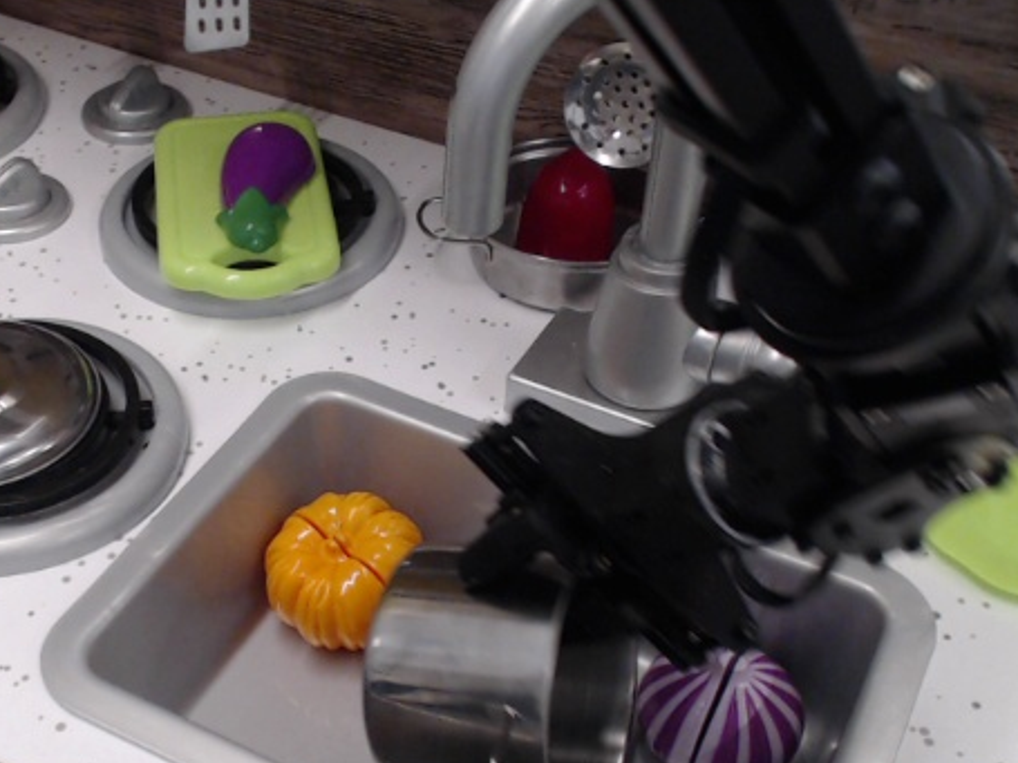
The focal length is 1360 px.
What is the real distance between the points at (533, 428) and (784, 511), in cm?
7.7
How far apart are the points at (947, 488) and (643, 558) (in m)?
0.096
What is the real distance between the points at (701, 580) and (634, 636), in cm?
2.6
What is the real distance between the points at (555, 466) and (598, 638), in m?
0.063
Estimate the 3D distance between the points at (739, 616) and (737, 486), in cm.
7.0
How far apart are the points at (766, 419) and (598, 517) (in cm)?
6.3
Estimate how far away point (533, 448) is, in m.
0.386
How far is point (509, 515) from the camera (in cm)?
40.3
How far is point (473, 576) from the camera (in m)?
0.434
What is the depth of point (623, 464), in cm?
39.9
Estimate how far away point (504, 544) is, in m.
0.411
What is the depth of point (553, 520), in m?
0.399
